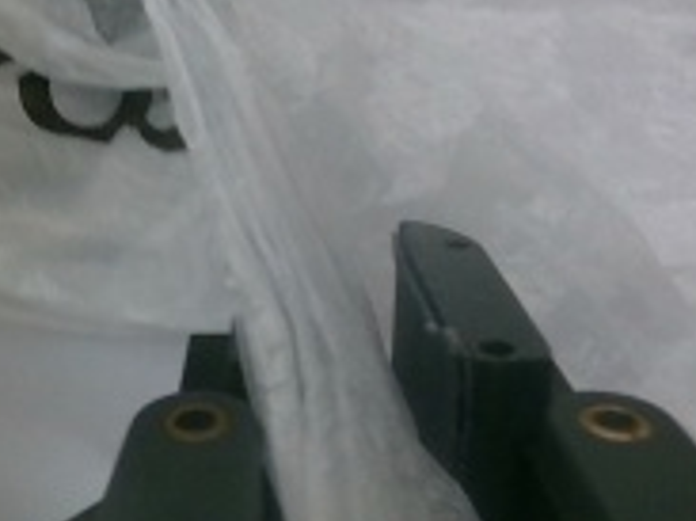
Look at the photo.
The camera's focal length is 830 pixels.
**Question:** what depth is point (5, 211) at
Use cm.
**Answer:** That's 15.6 centimeters.

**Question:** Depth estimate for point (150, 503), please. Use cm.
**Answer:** I'd estimate 6.3 centimeters.

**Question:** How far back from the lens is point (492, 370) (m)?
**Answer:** Point (492, 370) sits about 0.079 meters away.

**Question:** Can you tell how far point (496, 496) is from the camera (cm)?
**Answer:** 8.3 centimeters.

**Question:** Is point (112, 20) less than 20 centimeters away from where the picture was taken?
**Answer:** yes

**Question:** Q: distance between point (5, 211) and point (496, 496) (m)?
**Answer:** Roughly 0.114 meters in a straight line.

